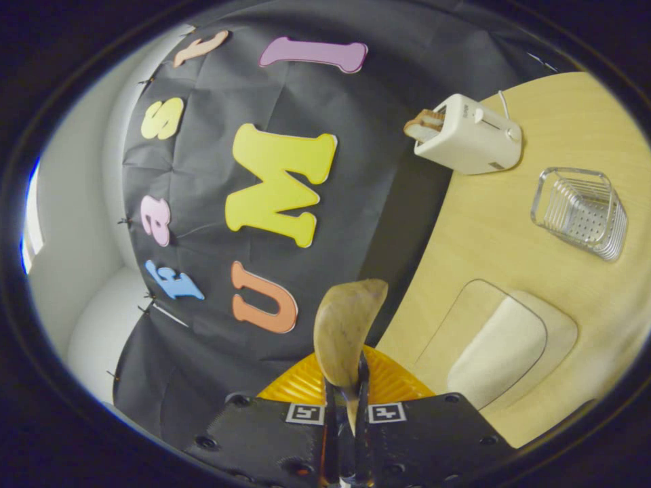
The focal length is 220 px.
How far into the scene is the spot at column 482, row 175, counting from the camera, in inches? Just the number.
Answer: 17.1
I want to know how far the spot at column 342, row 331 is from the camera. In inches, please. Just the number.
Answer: 3.4
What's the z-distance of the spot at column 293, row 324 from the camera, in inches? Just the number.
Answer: 32.6
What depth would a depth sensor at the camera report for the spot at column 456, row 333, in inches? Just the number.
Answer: 14.8
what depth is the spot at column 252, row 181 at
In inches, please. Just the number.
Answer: 24.4
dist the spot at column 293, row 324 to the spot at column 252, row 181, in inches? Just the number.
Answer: 24.2
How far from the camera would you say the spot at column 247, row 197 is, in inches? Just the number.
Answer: 25.3
